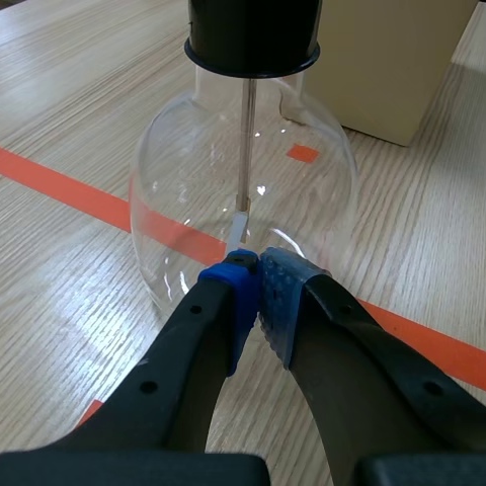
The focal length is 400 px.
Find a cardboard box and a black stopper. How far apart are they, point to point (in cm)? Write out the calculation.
Cardboard box: at (379, 71), depth: about 26.0 cm
Black stopper: at (239, 37), depth: about 10.2 cm
Gap in the image plane: about 11.5 cm
Depth gap = 26.0 - 10.2 = 15.8 cm
Total distance = sqrt(gap in the image plane^2 + depth gap^2) = sqrt(11.5^2 + 15.8^2) = 19.5 cm
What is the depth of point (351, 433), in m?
0.09
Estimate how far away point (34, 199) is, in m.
0.24
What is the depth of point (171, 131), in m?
0.13
